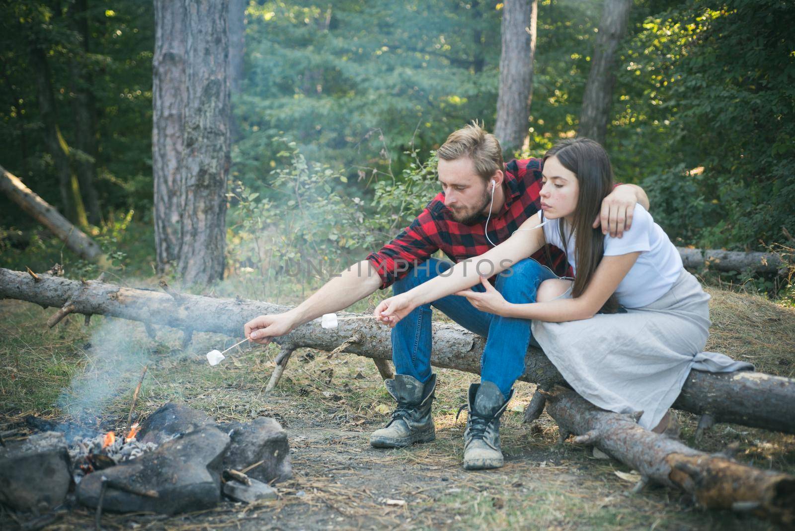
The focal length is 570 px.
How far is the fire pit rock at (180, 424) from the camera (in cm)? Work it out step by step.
Endpoints: (137, 439), (206, 414)
Physical span ~ 34.1 cm
Span in pixels = sqrt((206 - 137)**2 + (439 - 414)**2) = 73 px
Depth = focal length * physical span / span in pixels = 570 * 34.1 / 73 = 266.3 cm
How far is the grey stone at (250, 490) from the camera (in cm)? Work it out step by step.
Endpoints: (224, 494), (274, 488)
Physical span ~ 19.5 cm
Span in pixels = sqrt((274 - 224)**2 + (494 - 488)**2) = 50 px
Depth = focal length * physical span / span in pixels = 570 * 19.5 / 50 = 222.3 cm
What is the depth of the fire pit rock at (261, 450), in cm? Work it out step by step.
Endpoints: (223, 462), (290, 462)
Physical span ~ 28.6 cm
Span in pixels = 290 - 223 = 67 px
Depth = focal length * physical span / span in pixels = 570 * 28.6 / 67 = 243.3 cm
